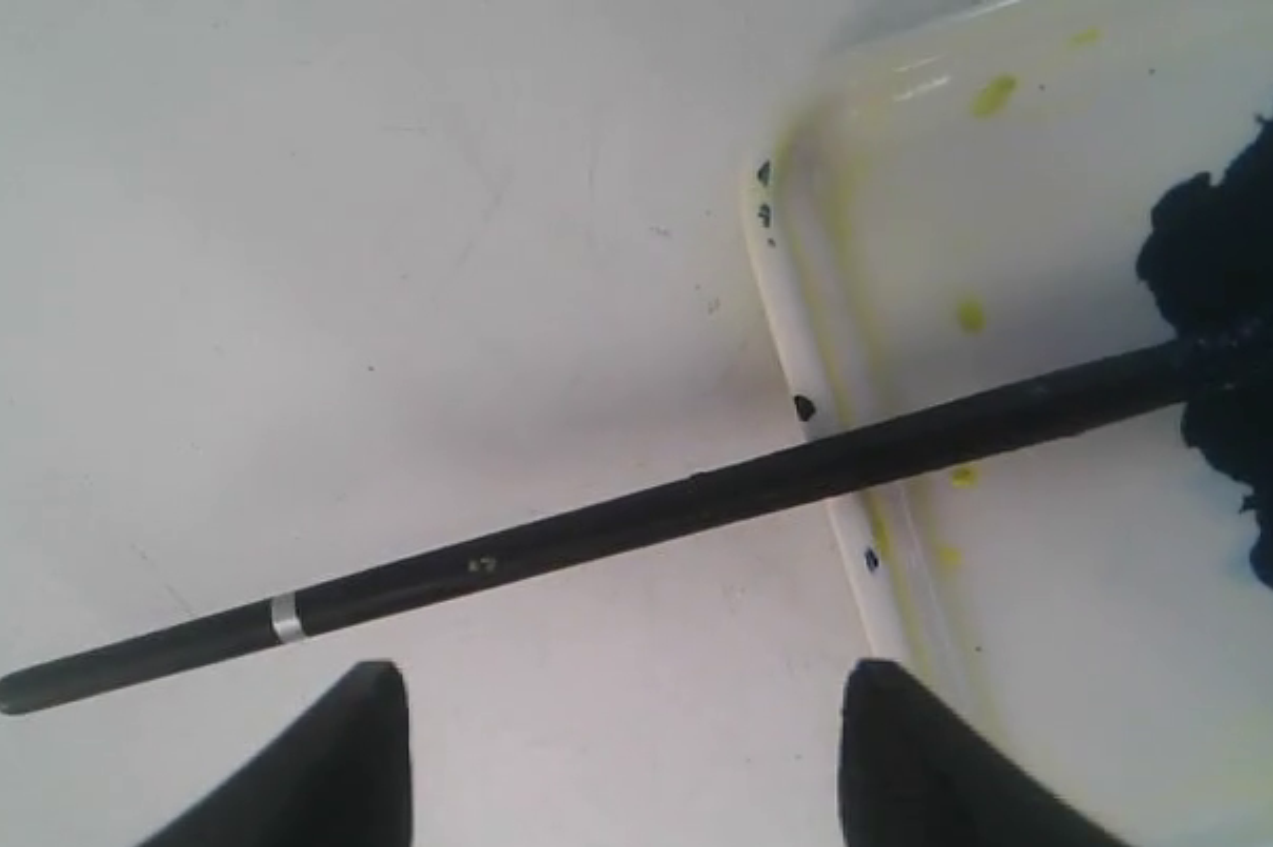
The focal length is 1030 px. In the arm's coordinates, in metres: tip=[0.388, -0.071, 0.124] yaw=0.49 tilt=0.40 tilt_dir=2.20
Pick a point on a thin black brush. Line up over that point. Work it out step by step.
Thin black brush: at (637, 515)
Where the gripper would land: (647, 623)
Offset right in the image ≈ -0.002 m
Offset up in the image ≈ 0.024 m
Image right, in the arm's axes = (cos(yaw), sin(yaw)) = (cos(0.49), sin(0.49)) = (0.882, 0.471)
Image up, in the arm's axes = (-sin(yaw), cos(yaw)) = (-0.471, 0.882)
Move = offset right × image right + offset up × image up = -0.002 × (0.882, 0.471) + 0.024 × (-0.471, 0.882) = (-0.013, 0.020) m
New position = tip + move = (0.388, -0.071) + (-0.013, 0.020) = (0.375, -0.051) m
Length of the move = √((-0.013)² + 0.020²) = 0.024 m
Lined up to begin with (within 0.02 m)? 0.024 ≥ 0.02, so no
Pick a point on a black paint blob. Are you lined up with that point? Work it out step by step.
Black paint blob: at (1227, 317)
Where the gripper would land: (647, 623)
Offset right in the image ≈ 0.120 m
Offset up in the image ≈ 0.065 m
Image right, in the arm's axes = (cos(yaw), sin(yaw)) = (cos(0.49), sin(0.49)) = (0.882, 0.471)
Image up, in the arm's axes = (-sin(yaw), cos(yaw)) = (-0.471, 0.882)
Move = offset right × image right + offset up × image up = 0.120 × (0.882, 0.471) + 0.065 × (-0.471, 0.882) = (0.075, 0.114) m
New position = tip + move = (0.388, -0.071) + (0.075, 0.114) = (0.463, 0.043) m
Length of the move = √(0.075² + 0.114²) = 0.136 m
Lined up (within 0.02 m)? 0.136 ≥ 0.02, so no
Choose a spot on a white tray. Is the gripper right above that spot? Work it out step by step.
White tray: at (818, 424)
Where the gripper would land: (647, 623)
Offset right in the image ≈ 0.035 m
Offset up in the image ≈ 0.042 m
Image right, in the arm's axes = (cos(yaw), sin(yaw)) = (cos(0.49), sin(0.49)) = (0.882, 0.471)
Image up, in the arm's axes = (-sin(yaw), cos(yaw)) = (-0.471, 0.882)
Move = offset right × image right + offset up × image up = 0.035 × (0.882, 0.471) + 0.042 × (-0.471, 0.882) = (0.011, 0.054) m
New position = tip + move = (0.388, -0.071) + (0.011, 0.054) = (0.399, -0.017) m
Length of the move = √(0.011² + 0.054²) = 0.055 m
Lined up (within 0.02 m)? 0.055 ≥ 0.02, so no
